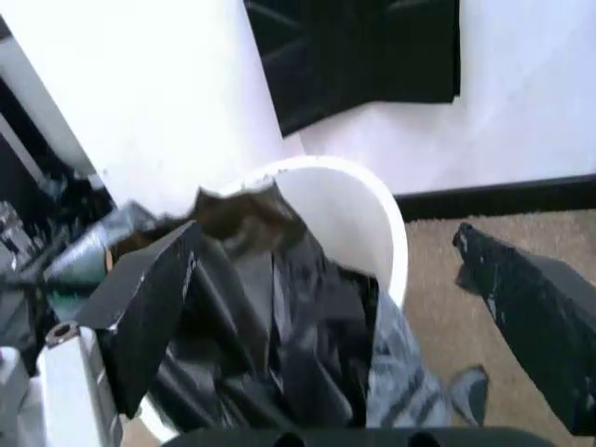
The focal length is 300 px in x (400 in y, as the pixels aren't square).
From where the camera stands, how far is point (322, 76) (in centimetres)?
51.7

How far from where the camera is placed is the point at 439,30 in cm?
41.9

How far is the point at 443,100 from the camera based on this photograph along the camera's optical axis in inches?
18.09

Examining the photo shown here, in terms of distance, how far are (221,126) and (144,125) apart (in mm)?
208

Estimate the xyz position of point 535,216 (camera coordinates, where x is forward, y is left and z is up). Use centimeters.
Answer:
(54.8, -43.7, 1.2)

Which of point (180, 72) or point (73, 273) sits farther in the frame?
point (180, 72)

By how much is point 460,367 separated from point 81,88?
2.961ft

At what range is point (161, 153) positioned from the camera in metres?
0.757

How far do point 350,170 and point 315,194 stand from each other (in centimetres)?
5.9

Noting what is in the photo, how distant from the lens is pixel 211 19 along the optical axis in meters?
0.554

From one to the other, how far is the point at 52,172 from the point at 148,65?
76.9 centimetres

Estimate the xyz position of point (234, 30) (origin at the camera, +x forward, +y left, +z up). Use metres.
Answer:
(0.552, 0.112, 0.267)

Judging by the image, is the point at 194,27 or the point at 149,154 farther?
the point at 149,154

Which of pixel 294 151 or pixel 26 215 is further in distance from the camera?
pixel 26 215

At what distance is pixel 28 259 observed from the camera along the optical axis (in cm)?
107.7

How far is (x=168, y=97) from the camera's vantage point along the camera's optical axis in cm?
66.6

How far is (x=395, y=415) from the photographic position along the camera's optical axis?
6.57 inches

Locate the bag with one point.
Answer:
(280, 336)
